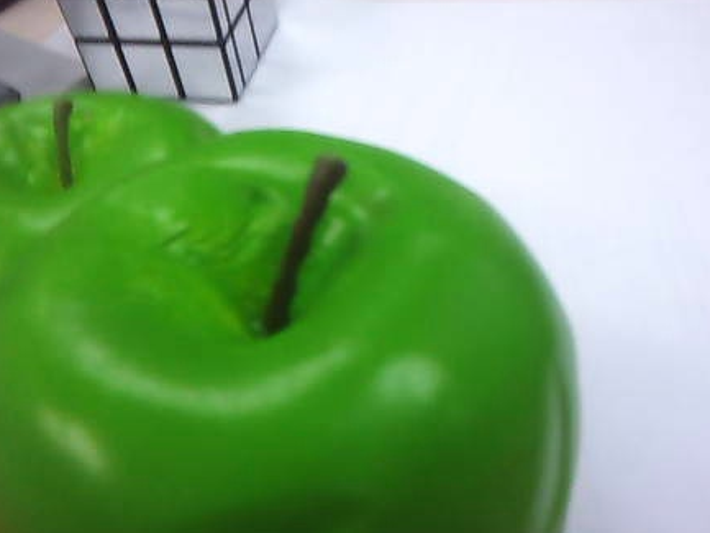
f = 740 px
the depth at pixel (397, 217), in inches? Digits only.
3.5
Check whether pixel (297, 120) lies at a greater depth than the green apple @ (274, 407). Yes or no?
Yes.
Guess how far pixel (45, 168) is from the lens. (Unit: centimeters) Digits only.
14.5
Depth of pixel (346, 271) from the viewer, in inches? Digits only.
3.3
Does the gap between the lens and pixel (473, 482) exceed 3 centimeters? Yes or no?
Yes.
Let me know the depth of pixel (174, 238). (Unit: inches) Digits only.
3.5
